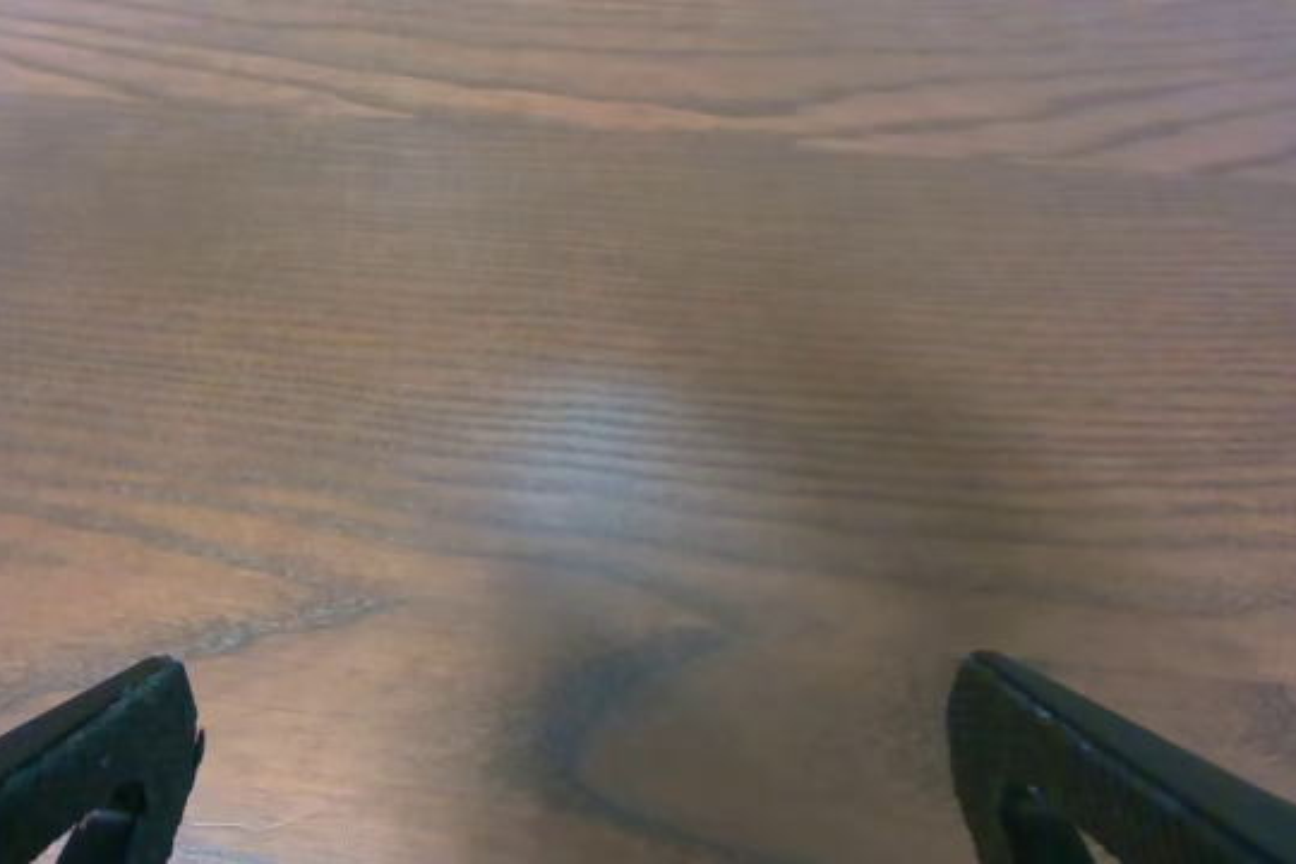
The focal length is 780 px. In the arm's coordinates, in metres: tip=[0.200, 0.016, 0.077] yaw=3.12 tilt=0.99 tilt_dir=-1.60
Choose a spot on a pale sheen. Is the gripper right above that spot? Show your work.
Pale sheen: pixel (591, 445)
Spot straight below the gripper: (559, 804)
Error right in the image ≈ 0.009 m
Error up in the image ≈ 0.091 m
Image right, in the arm's axes = (cos(yaw), sin(yaw)) = (cos(3.12), sin(3.12)) = (-1.000, 0.022)
Image up, in the arm's axes = (-sin(yaw), cos(yaw)) = (-0.022, -1.000)
Move = error right × image right + error up × image up = 0.009 × (-1.000, 0.022) + 0.091 × (-0.022, -1.000) = (-0.011, -0.091) m
Target = tip + move = (0.200, 0.016) + (-0.011, -0.091) = (0.189, -0.075) m
Length of the move = √((-0.011)² + (-0.091)²) = 0.092 m
Lined up (within 0.02 m)? 0.092 ≥ 0.02, so no
